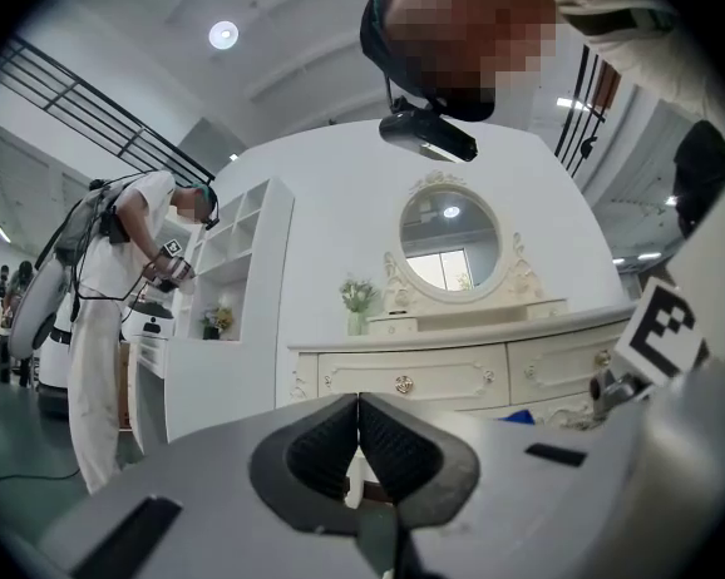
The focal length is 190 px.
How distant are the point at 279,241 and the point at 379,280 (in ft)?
2.439

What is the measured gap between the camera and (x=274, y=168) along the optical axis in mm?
1725

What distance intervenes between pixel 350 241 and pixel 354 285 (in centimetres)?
32.5

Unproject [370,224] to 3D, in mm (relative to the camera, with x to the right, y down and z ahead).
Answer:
(45, -350, 996)

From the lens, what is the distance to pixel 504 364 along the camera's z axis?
29.5cm

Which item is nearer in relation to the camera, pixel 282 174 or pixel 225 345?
pixel 225 345

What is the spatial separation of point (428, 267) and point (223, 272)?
4.452ft

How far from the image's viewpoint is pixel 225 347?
0.711m

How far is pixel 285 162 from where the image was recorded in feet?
5.487

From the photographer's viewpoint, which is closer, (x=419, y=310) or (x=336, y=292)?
(x=419, y=310)

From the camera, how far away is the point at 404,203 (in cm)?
92.9

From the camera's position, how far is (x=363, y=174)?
116.1cm

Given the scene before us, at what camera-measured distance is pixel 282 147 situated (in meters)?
1.861

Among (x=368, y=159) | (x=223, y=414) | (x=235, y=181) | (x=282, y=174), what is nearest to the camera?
(x=223, y=414)

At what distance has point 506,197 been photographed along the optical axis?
75.7 cm

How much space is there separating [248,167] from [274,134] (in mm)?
3287

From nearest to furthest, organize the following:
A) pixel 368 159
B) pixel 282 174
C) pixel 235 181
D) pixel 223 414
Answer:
pixel 223 414, pixel 368 159, pixel 282 174, pixel 235 181

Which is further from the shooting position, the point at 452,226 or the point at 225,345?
the point at 452,226

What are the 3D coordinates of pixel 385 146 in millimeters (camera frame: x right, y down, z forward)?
(173, -1040, 1186)

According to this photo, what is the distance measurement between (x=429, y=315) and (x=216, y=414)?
96.9 centimetres

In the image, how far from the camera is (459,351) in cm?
32.8

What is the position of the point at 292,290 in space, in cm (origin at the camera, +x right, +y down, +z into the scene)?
(-41.2, 0.2, 107.5)

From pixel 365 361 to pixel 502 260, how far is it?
71.7 cm
